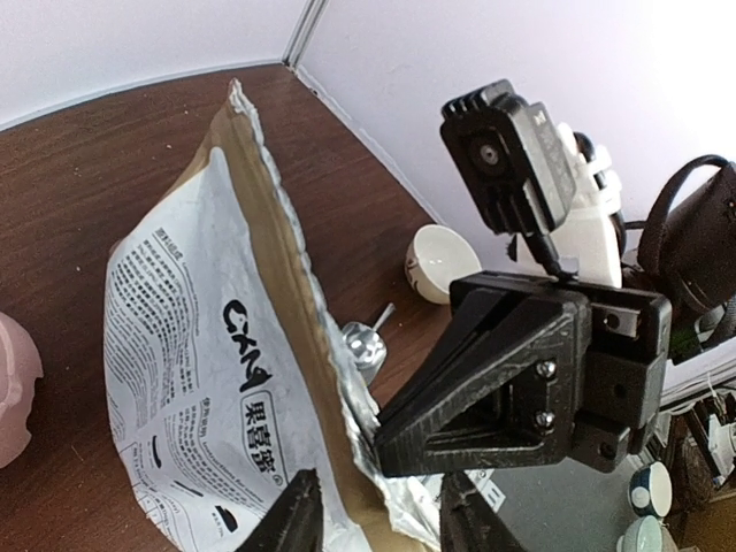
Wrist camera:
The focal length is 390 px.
Query: How far away from the viewer does the spot at x=422, y=255 sit?
A) 21.8 centimeters
B) 88.1 centimeters
C) 34.7 centimeters
D) 55.3 centimeters
Result: D)
Query: From the camera's viewpoint, is the spot at x=503, y=131 closer in than the spot at x=127, y=220?
A) No
B) Yes
Result: B)
Query: Compute the norm of the vector from the spot at x=74, y=255 to the spot at x=422, y=255.
A) 30.1 centimeters
B) 13.0 centimeters
C) 45.7 centimeters
D) 19.8 centimeters
Result: C)
Query: What distance is there between the spot at x=503, y=131 and the spot at x=81, y=232?
A) 67.9 centimeters
B) 45.8 centimeters
C) 100.6 centimeters
Result: B)
